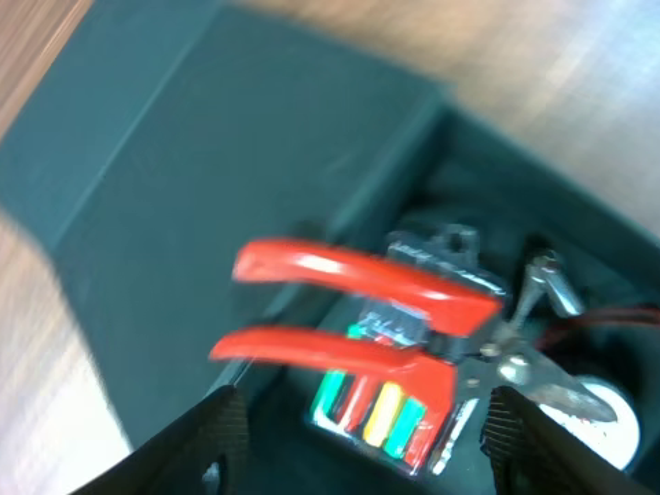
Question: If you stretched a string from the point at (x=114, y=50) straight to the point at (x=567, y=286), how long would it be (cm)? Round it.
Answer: 31

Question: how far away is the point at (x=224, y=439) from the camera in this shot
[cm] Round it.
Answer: 8

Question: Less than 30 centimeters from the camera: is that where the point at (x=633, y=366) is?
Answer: yes

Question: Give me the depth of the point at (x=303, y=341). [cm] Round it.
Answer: 17

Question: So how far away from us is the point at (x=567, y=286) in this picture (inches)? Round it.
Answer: 8

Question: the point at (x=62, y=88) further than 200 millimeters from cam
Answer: yes

